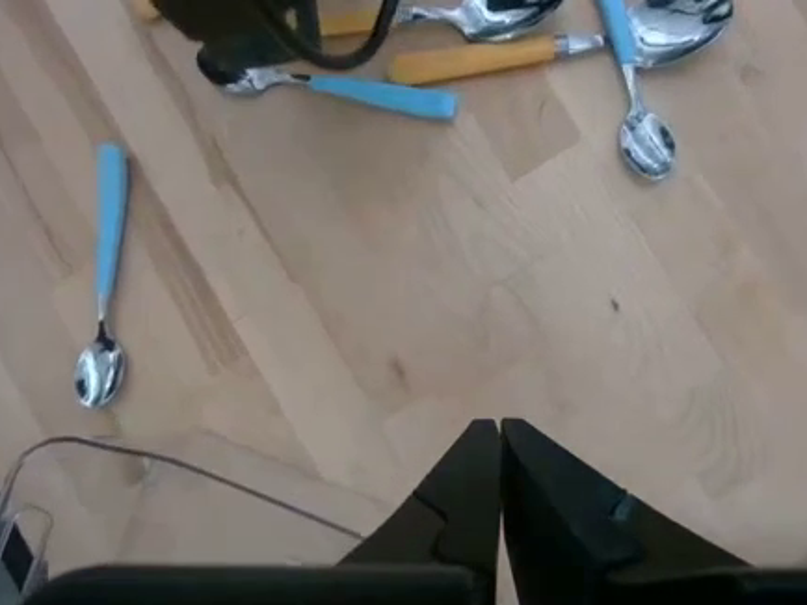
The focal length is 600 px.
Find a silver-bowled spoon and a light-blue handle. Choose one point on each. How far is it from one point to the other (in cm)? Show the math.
Silver-bowled spoon: pixel (103, 356), depth ≈ 36.0 cm
Light-blue handle: pixel (428, 103), depth ≈ 34.8 cm
Difference in the image plane ≈ 24.5 cm
Depth difference = 36.0 - 34.8 = 1.2 cm
Straight-line distance = √(difference in the image plane² + depth difference²) = √(24.5² + 1.2²) = 24.5 cm
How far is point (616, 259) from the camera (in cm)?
34.6
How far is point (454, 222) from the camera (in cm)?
35.3
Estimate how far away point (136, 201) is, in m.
0.368
